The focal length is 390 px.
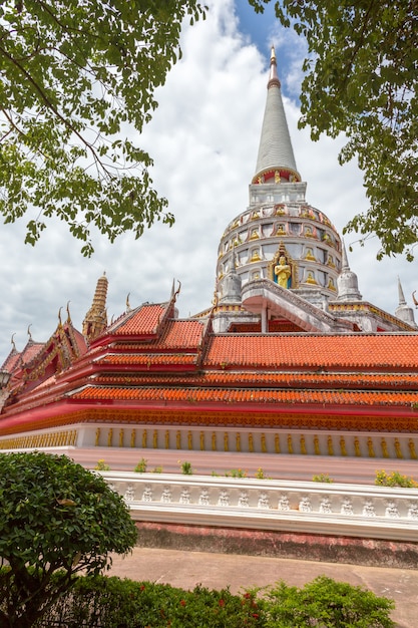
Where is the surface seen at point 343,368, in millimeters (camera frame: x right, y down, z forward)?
(3839, 1561, 11086)

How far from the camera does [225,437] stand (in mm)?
10062

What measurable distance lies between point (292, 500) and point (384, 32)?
761 cm

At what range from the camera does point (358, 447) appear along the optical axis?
31.0ft

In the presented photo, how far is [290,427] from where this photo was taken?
9.80m

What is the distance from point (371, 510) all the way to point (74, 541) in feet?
18.2

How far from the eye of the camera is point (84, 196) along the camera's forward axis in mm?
7895

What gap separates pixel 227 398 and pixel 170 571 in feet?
16.1

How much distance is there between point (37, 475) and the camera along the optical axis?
326 cm

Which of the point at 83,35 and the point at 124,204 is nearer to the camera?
the point at 83,35

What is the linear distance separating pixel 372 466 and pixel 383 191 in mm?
6185

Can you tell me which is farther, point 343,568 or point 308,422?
point 308,422

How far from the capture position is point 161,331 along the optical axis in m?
13.5

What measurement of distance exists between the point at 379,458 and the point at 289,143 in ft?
165

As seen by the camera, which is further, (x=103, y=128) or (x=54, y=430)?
(x=54, y=430)

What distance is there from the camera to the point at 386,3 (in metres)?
5.17

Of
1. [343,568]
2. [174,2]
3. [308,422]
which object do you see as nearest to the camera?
[174,2]

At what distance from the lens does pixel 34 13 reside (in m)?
5.29

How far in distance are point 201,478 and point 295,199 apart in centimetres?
4174

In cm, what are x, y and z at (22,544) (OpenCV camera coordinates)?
(-133, 165, 278)

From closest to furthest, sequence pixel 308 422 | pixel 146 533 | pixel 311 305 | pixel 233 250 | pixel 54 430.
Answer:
pixel 146 533, pixel 308 422, pixel 54 430, pixel 311 305, pixel 233 250

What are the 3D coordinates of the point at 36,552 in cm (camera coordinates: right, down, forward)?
(-124, 172, 280)

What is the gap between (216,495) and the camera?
7.27m
